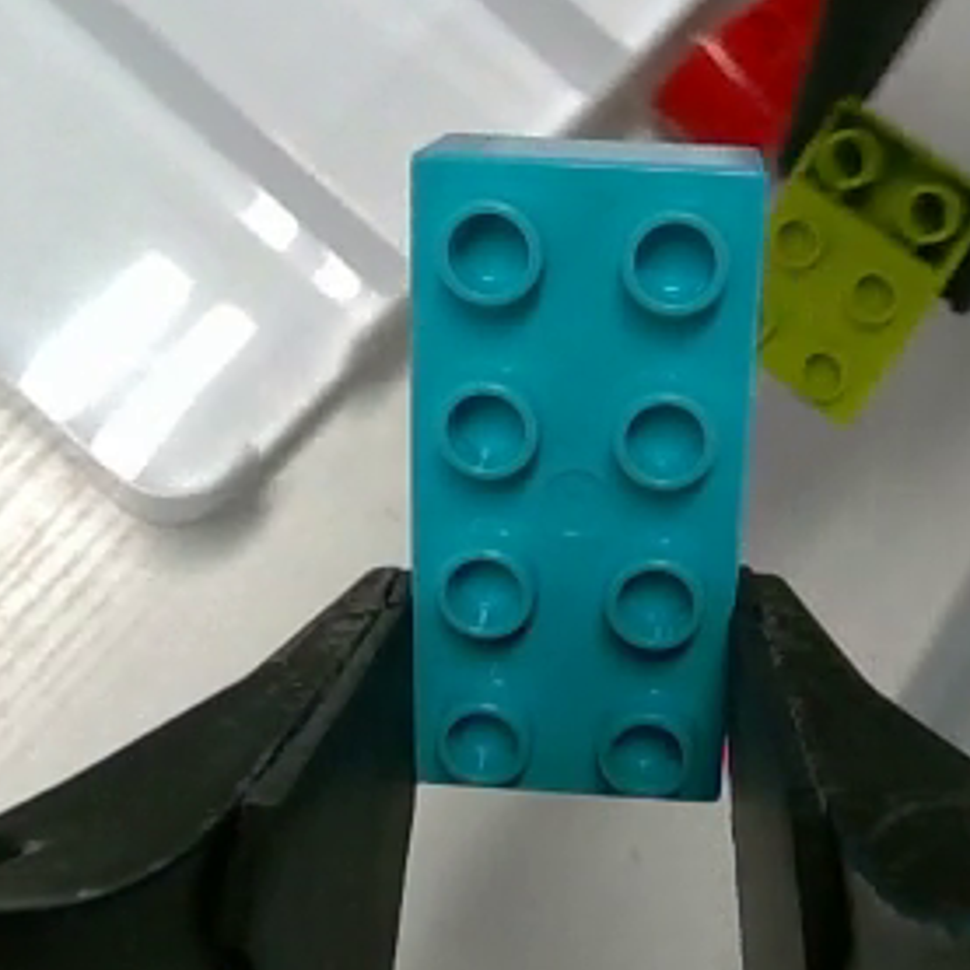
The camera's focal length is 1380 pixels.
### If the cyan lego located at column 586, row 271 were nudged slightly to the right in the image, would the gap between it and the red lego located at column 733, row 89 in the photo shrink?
yes

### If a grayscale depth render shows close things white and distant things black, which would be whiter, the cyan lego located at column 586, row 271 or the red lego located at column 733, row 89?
the cyan lego

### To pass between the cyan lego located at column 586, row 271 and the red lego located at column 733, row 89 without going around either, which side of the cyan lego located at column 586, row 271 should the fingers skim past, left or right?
right

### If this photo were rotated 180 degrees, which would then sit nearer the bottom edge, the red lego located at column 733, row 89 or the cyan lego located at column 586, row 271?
the red lego

